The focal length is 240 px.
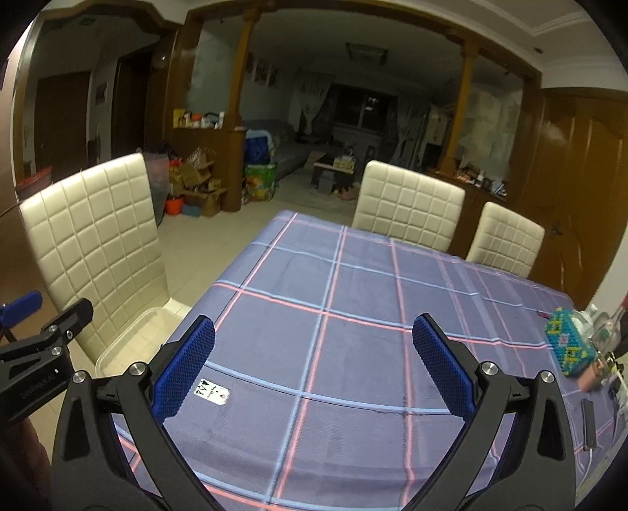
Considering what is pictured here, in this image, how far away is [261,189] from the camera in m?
2.732

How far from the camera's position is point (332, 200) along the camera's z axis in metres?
3.259

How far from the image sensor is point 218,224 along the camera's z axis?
86.45 inches

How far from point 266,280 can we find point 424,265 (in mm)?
433

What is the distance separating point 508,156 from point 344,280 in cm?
247.7

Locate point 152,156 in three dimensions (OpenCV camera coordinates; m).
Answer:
(-1.530, -0.907, 1.789)

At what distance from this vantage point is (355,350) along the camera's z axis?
0.359 m

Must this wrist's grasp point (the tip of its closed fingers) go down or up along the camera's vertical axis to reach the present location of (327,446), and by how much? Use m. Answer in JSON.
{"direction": "down", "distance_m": 0.195}

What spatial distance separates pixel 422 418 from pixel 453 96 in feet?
15.551

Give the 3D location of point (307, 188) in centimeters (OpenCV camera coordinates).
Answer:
(-8.4, -95.4, 355.5)

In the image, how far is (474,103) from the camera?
1688 mm

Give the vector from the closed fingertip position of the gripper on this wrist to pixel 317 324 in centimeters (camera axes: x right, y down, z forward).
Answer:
(0.5, 8.4, 26.6)

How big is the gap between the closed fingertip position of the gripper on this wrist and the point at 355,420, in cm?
22.6

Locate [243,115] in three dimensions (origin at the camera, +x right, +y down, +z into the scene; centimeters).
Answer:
(-119.0, -230.4, 351.2)

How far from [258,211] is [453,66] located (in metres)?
3.534

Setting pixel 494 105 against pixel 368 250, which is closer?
pixel 368 250

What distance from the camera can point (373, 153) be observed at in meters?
5.365

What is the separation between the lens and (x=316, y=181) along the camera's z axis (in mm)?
3563

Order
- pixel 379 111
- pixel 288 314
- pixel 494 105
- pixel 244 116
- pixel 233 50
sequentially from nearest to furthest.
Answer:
pixel 288 314, pixel 494 105, pixel 233 50, pixel 244 116, pixel 379 111

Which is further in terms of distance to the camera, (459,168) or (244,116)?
(244,116)

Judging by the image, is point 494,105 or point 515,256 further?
point 494,105

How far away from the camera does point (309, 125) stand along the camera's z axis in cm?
532.5

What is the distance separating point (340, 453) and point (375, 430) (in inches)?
2.26

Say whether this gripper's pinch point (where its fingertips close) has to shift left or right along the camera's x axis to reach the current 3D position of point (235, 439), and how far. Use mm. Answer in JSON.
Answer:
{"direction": "left", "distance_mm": 92}

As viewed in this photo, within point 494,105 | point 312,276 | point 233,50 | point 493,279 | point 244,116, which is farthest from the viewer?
point 244,116

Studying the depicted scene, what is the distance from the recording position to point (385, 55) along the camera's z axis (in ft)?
9.270

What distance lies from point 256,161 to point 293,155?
1.403 m
